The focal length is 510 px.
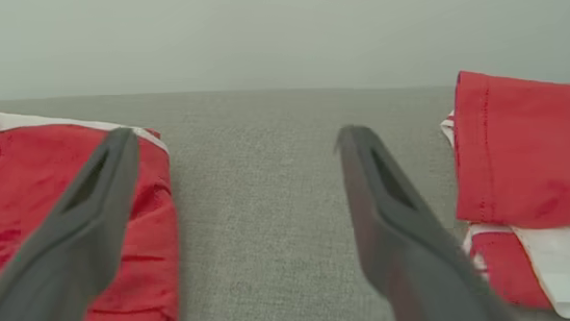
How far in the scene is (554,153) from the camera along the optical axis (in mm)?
276

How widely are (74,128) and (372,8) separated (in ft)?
1.118

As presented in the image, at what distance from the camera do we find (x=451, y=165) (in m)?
0.327

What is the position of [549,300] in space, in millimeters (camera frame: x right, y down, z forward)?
(109, 57, 232)

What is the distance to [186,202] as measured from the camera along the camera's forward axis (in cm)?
31.3

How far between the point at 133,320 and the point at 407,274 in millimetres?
178

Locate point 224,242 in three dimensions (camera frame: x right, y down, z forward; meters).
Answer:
(-0.033, 0.044, 0.284)

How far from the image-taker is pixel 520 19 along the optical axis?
49.2 cm

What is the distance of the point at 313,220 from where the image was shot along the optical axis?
293 millimetres

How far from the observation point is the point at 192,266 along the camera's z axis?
272 millimetres

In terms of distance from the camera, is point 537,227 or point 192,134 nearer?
point 537,227

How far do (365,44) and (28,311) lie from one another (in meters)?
0.508

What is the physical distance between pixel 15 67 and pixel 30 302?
25.36 inches

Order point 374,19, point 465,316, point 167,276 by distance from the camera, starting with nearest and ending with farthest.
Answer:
point 465,316
point 167,276
point 374,19

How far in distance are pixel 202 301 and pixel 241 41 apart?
1.209ft

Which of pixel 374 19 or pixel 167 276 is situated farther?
pixel 374 19

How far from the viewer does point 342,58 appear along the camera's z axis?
1.820ft

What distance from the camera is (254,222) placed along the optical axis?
0.968 feet

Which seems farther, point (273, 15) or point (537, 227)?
point (273, 15)

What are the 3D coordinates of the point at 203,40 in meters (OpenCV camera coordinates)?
(-0.092, -0.137, 0.568)

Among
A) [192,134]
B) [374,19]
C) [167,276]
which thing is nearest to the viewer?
[167,276]

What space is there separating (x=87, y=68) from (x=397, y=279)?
599 millimetres

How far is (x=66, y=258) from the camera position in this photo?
0.075 m
